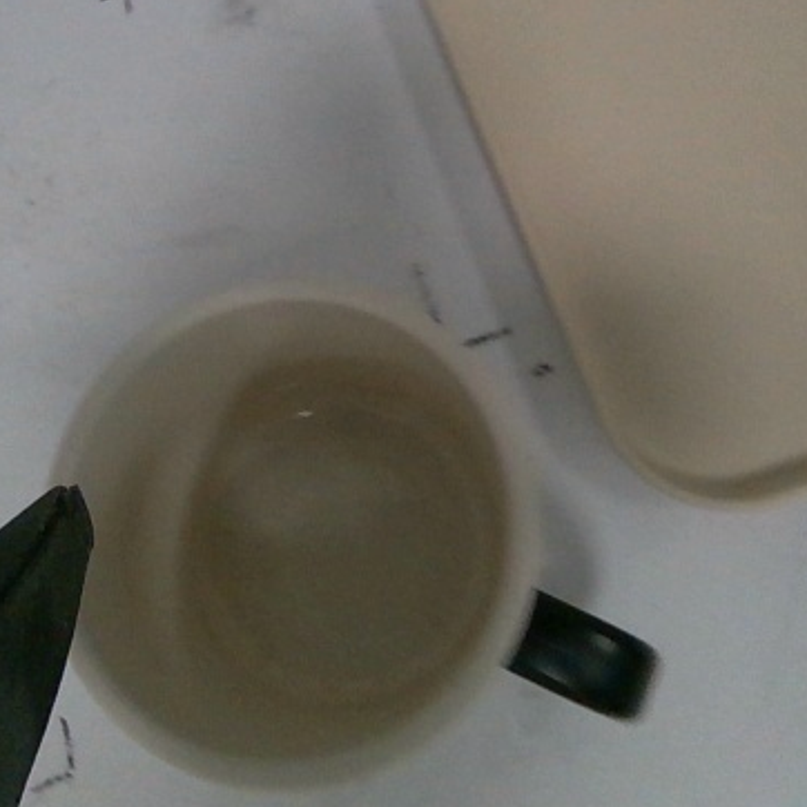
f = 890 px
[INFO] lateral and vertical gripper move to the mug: 2.0 cm left, 10.9 cm down.
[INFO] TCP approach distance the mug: 10.7 cm.
